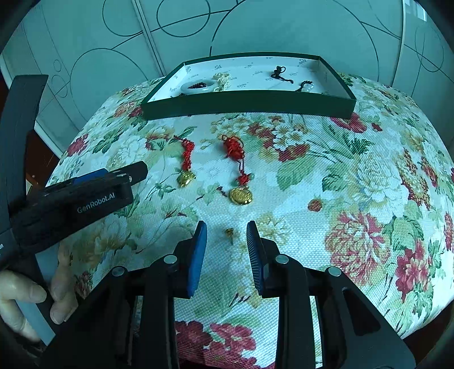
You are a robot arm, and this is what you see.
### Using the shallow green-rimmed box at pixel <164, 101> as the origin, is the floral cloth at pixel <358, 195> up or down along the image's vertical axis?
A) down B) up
A

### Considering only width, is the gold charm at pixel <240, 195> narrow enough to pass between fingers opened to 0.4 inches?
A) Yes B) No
B

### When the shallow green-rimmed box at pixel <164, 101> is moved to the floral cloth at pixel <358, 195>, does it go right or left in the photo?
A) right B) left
A

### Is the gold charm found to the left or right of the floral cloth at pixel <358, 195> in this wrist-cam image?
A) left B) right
A

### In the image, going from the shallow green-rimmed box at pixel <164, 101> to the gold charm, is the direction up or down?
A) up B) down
B

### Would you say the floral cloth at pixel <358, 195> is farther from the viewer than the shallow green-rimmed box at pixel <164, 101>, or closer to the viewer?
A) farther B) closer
B

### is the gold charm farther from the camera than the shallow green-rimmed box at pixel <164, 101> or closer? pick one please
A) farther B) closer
B

